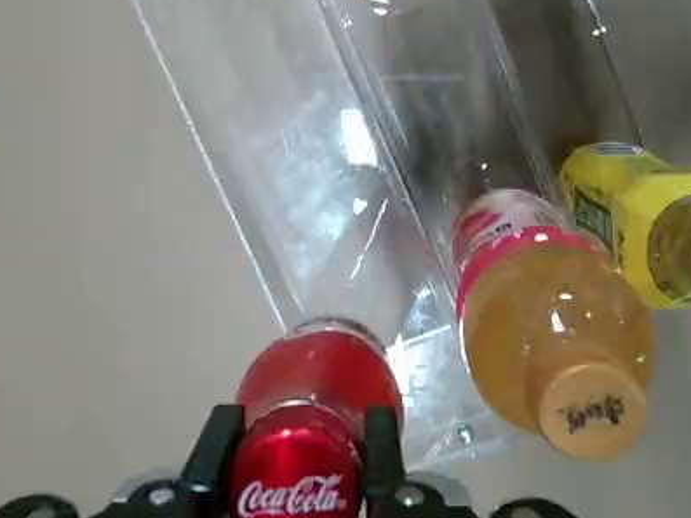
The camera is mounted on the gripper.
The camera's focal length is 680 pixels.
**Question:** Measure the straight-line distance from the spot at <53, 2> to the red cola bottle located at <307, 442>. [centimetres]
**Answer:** approx. 45.8cm

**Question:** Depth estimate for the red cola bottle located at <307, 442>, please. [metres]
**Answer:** approx. 0.126m

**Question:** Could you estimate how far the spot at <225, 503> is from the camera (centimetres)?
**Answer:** approx. 12.9cm

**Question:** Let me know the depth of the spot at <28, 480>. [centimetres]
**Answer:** approx. 57.5cm

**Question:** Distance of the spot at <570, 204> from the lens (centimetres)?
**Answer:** approx. 42.3cm

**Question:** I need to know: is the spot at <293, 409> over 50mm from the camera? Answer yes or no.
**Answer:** yes

